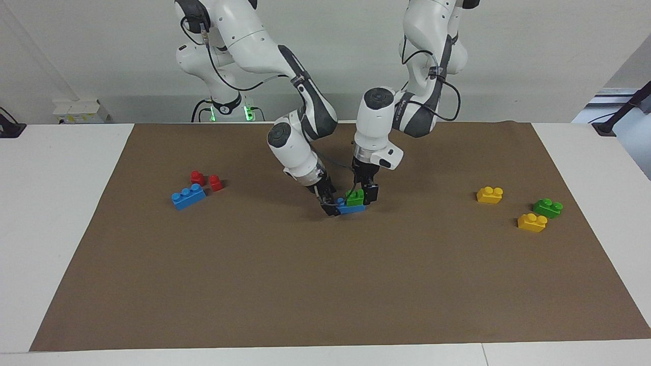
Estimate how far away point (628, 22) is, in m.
1.614
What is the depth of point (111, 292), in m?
0.847
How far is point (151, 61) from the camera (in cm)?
168.4
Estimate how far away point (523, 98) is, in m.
2.012
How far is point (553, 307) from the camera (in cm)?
84.6
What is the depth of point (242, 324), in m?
0.807
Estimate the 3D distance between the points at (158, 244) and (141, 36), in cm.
119.7
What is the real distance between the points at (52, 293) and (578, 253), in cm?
150.6
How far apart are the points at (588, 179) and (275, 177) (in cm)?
110.8
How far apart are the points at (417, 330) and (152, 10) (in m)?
1.729
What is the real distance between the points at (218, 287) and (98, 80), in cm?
158.9
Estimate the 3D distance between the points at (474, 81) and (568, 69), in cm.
54.9
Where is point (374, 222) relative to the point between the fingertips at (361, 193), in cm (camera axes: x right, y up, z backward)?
4.2, -9.4, -1.1
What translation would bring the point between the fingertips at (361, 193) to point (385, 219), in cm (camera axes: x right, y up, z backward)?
7.7, -8.5, -2.0
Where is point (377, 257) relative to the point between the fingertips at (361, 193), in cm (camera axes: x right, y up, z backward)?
4.0, -18.9, 5.7
